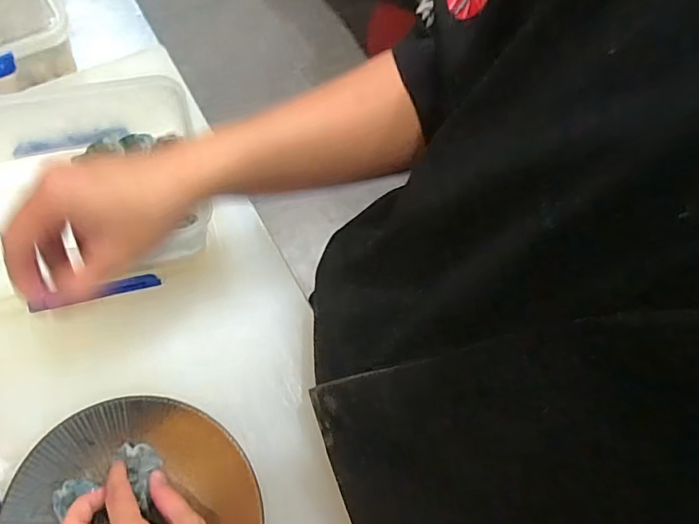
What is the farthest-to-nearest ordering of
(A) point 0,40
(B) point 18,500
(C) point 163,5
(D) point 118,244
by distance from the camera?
(C) point 163,5 → (A) point 0,40 → (B) point 18,500 → (D) point 118,244

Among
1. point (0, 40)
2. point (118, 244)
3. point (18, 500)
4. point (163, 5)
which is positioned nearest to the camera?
point (118, 244)

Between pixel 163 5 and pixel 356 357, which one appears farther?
pixel 163 5

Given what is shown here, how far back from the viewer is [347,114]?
13.66 inches

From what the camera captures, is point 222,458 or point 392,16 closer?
point 222,458

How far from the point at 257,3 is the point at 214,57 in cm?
30.2

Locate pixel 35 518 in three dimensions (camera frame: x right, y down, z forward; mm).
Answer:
(-243, 198, 336)

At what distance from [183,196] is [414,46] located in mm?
189

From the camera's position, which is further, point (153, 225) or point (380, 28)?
point (380, 28)

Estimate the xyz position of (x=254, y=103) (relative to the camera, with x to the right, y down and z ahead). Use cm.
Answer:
(-32.4, -51.0, 166.3)

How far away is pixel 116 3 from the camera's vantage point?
0.63 meters

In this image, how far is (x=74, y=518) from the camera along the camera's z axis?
307 mm

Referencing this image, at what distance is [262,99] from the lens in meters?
1.67

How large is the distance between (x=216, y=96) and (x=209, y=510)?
1.49 meters

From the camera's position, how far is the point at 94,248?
27.9cm

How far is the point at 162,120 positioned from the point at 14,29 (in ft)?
0.60

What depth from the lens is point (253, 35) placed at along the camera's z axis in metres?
1.78

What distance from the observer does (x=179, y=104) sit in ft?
1.53

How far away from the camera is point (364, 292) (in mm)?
369

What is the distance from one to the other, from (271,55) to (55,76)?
1.32 m

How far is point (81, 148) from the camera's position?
0.47 m

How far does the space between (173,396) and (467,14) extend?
1.148 feet

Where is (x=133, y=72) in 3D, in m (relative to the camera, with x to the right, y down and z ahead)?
(-0.252, -0.217, 0.567)
